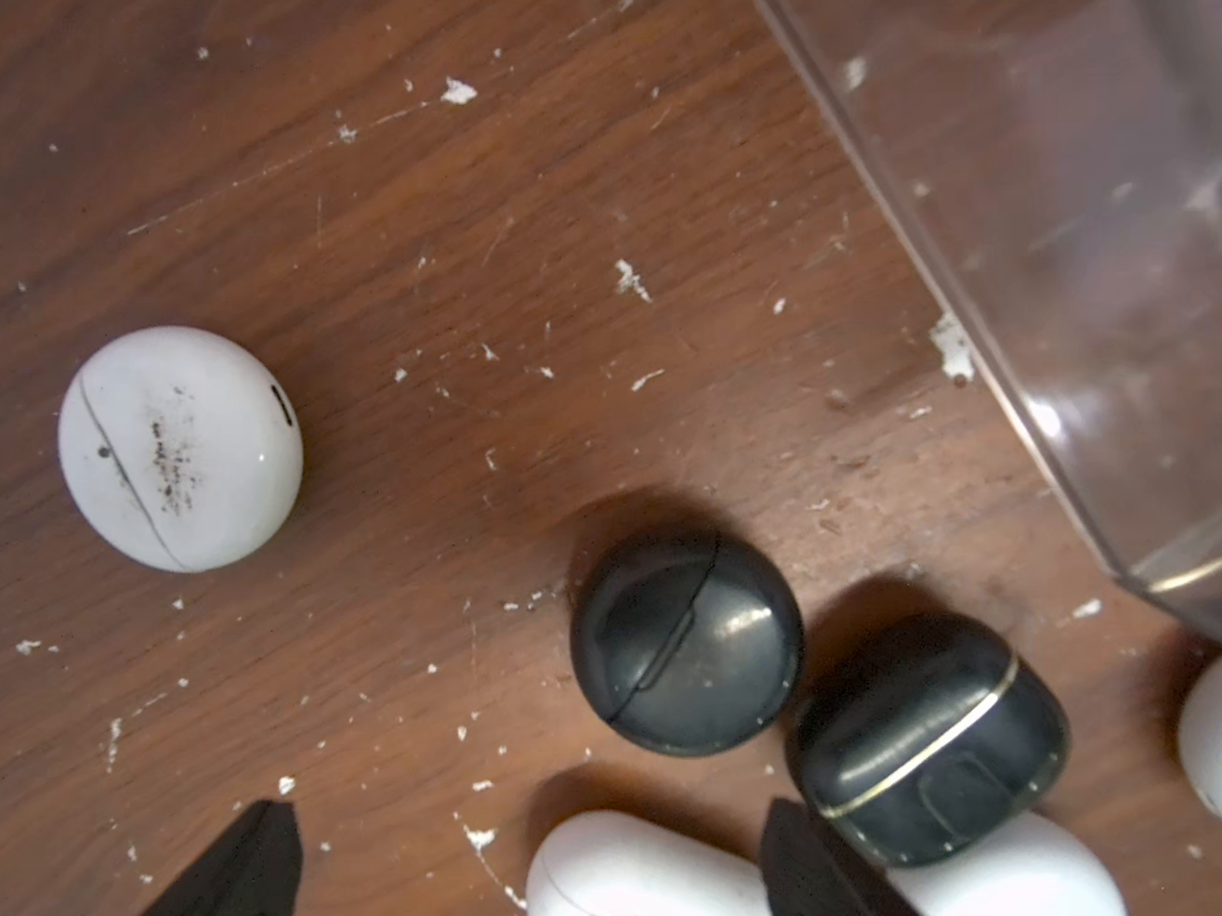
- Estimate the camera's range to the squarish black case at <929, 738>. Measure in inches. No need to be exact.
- 5 inches
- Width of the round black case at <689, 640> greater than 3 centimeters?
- yes
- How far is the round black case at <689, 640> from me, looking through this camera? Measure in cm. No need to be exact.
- 13 centimeters
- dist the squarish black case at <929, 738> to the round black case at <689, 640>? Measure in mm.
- 54 millimeters
